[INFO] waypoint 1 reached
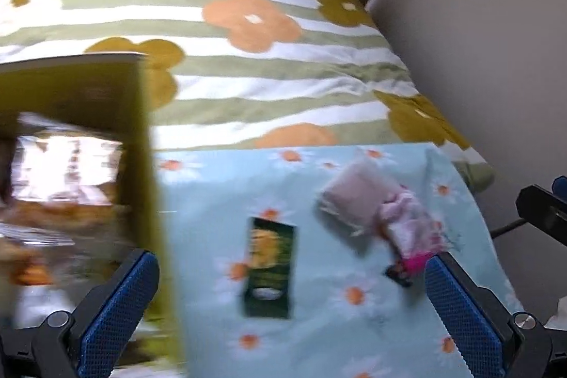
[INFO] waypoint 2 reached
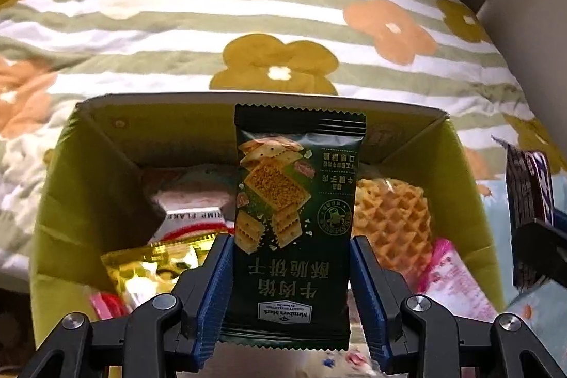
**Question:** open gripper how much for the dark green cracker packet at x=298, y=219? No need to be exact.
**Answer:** The true width of the dark green cracker packet at x=298, y=219 is 4cm.

